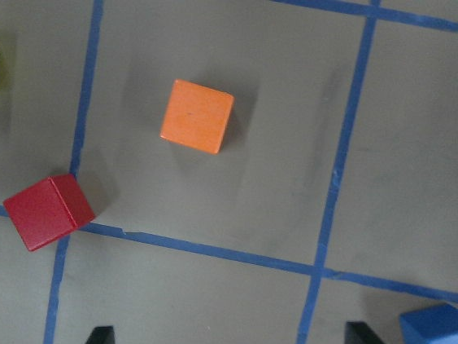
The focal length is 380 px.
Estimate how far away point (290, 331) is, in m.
0.367
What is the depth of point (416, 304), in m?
0.358
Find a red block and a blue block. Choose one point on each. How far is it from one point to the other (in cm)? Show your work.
Red block: at (52, 208), depth: about 31.3 cm
Blue block: at (429, 329), depth: about 32.3 cm
Gap in the image plane: about 33.6 cm
Depth gap = 32.3 - 31.3 = 1.0 cm
Total distance = sqrt(gap in the image plane^2 + depth gap^2) = sqrt(33.6^2 + 1.0^2) = 33.6 cm
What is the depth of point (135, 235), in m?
0.364
